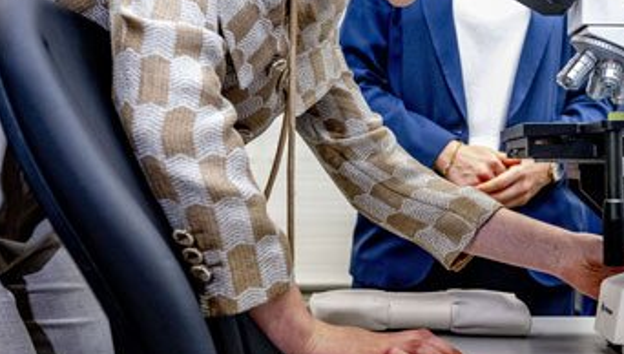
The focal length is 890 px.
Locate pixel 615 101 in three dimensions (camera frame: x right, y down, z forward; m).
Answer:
(0.36, -0.09, 1.01)

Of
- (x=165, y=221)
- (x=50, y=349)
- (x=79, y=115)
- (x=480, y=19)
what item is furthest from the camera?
(x=480, y=19)

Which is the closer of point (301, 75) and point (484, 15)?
point (301, 75)

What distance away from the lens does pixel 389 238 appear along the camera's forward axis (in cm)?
139

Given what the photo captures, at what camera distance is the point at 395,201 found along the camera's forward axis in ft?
3.72

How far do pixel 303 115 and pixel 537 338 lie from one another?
0.41m

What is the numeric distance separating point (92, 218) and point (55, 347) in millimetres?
571

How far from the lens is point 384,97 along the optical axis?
4.62 ft

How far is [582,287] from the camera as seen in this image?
3.58ft

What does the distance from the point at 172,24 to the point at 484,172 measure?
0.72m

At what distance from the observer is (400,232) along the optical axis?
45.2 inches

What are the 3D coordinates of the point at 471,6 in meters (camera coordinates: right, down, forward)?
(0.27, -0.29, 1.48)

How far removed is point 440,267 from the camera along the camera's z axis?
1.37 metres

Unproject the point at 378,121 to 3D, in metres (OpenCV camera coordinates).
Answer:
(0.09, -0.07, 1.17)

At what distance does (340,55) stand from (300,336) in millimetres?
442

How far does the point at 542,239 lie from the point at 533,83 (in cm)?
46

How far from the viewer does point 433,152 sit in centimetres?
135

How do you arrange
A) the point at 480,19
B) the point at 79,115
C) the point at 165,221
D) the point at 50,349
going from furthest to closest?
the point at 480,19 → the point at 50,349 → the point at 165,221 → the point at 79,115

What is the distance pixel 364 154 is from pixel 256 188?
1.43ft

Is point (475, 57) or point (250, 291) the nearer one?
point (250, 291)

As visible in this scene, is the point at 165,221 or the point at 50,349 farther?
the point at 50,349

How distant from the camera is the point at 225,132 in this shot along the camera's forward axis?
713 millimetres

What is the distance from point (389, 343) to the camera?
32.3 inches
